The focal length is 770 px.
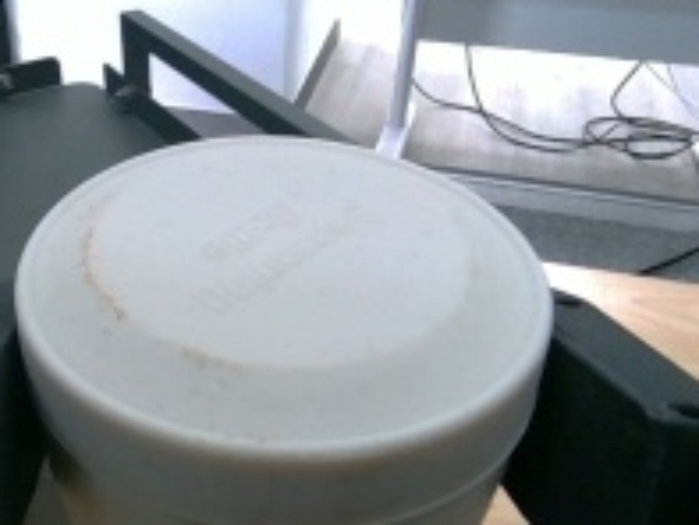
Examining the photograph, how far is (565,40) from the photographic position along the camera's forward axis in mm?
1925

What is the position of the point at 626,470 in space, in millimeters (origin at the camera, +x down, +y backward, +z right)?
(20, -78, 25)

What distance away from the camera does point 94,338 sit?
0.069 metres

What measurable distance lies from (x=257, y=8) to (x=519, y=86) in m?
0.898

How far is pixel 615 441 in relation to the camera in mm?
79

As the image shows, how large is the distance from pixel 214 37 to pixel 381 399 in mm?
1974

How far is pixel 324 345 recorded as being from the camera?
2.80 inches

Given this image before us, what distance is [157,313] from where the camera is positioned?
72 mm

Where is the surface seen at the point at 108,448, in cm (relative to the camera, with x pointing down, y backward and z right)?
(1.6, -6.5, -2.1)

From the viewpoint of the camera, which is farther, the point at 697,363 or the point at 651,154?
the point at 651,154

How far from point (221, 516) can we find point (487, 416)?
0.024 meters

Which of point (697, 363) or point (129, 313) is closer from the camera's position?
point (129, 313)

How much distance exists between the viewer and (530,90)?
2.411 meters

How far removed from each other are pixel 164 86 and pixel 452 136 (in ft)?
2.533

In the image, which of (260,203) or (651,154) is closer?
(260,203)

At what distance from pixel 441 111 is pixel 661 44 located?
0.576 meters

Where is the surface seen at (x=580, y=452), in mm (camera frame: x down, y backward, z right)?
(20, -85, 23)

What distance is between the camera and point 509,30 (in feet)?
6.337

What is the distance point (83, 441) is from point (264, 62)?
1973mm

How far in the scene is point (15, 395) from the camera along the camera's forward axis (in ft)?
0.251

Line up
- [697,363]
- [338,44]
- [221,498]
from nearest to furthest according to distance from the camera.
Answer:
[221,498], [697,363], [338,44]

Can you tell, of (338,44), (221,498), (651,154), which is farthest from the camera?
(338,44)

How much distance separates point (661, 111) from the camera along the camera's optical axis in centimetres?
231.6
